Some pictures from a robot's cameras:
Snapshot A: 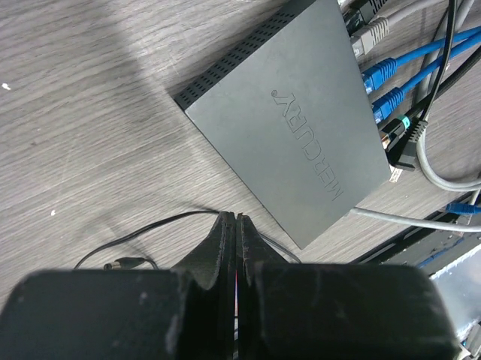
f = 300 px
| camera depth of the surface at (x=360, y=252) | 34.0 centimetres |
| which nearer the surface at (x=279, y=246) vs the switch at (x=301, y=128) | the switch at (x=301, y=128) |
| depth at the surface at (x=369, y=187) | 24.3 centimetres |
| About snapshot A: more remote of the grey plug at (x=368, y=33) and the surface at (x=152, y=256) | the surface at (x=152, y=256) |
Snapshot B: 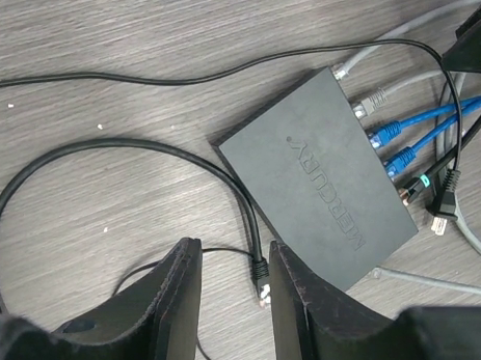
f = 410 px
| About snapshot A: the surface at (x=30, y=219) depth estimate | 16.8 centimetres |
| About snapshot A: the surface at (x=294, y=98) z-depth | 17.2 centimetres |
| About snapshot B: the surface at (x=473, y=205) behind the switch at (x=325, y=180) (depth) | 7.4 centimetres |
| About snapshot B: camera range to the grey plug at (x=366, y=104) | 31.6 centimetres |
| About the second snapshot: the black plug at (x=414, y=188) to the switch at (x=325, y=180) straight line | 8.8 centimetres |
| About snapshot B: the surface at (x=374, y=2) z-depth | 32.2 centimetres |
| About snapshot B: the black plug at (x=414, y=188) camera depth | 33.9 centimetres |
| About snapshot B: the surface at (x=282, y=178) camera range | 29.7 centimetres |
